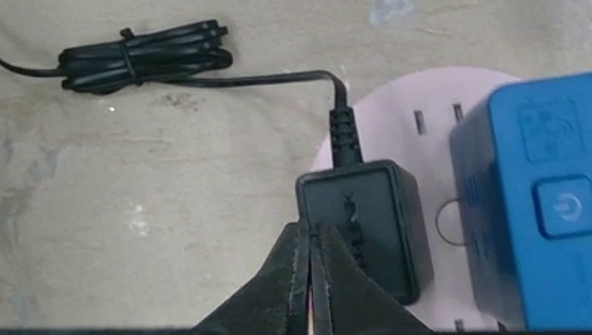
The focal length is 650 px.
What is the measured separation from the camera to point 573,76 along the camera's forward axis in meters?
0.144

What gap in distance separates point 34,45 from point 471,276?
18.7cm

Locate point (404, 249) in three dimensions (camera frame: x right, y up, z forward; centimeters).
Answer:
(2.6, -2.0, 15.7)

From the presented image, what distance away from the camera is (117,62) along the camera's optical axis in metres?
0.245

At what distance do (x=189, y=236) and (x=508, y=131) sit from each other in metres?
0.133

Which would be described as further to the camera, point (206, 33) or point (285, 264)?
point (206, 33)

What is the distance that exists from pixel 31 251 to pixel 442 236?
15.2cm

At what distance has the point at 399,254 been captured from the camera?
0.516ft

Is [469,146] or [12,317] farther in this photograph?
[12,317]

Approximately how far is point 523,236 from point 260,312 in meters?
0.075

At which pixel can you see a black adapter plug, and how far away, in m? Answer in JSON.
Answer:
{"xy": [368, 226], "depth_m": 0.161}

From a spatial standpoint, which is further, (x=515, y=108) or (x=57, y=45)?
(x=57, y=45)

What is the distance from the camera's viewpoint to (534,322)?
14.0cm

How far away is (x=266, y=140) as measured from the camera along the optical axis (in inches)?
9.47

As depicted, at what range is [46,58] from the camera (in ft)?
0.835

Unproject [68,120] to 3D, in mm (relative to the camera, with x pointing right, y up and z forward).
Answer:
(-87, 18, 251)

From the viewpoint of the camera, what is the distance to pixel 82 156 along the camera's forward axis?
24.9cm

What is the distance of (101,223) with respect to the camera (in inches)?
9.65
